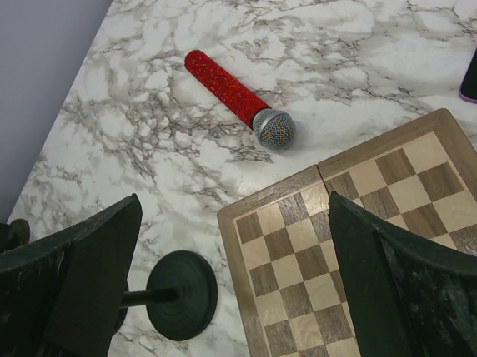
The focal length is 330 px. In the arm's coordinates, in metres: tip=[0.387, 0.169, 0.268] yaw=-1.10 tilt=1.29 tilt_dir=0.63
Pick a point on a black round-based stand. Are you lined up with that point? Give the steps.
Black round-based stand: at (179, 295)
Going straight down, the gripper lands at: (349, 250)
Gap right in the picture ≈ -0.215 m
Gap up in the picture ≈ -0.045 m
Picture right, in the arm's axes = (cos(yaw), sin(yaw)) = (cos(-1.10), sin(-1.10)) = (0.454, -0.891)
Picture up, in the arm's axes = (-sin(yaw), cos(yaw)) = (0.891, 0.454)
Move = gap right × picture right + gap up × picture up = -0.215 × (0.454, -0.891) + (-0.045) × (0.891, 0.454) = (-0.138, 0.171) m
Goal = tip + move = (0.387, 0.169) + (-0.138, 0.171) = (0.249, 0.340) m
Length of the move = √((-0.138)² + 0.171²) = 0.220 m
Lined up (within 0.02 m)? 0.220 ≥ 0.02, so no
